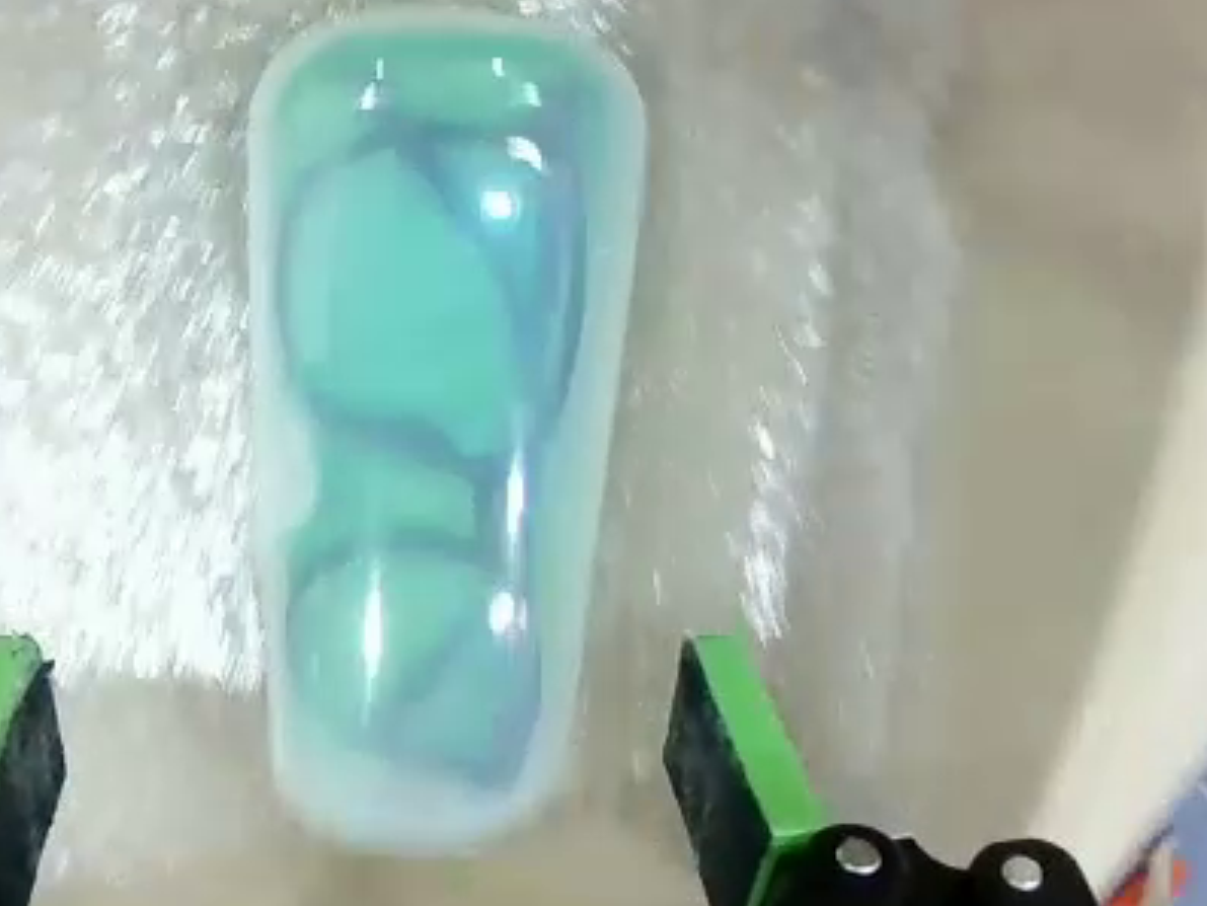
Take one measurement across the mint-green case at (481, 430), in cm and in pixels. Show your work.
True size ≈ 6.2 cm
Opposite edges: (253, 430), (609, 430)
Size in pixels = 609 − 253 = 356 px
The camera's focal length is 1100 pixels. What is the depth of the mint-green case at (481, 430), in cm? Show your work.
Depth = focal length × true size / size in pixels = 1100 × 6.2 / 356 = 19.2 cm
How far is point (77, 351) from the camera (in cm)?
19.3
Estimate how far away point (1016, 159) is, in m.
0.16
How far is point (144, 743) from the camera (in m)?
0.23
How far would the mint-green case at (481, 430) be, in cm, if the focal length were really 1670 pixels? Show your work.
Depth = focal length × true size / size in pixels = 1670 × 6.2 / 356 = 29.1 cm
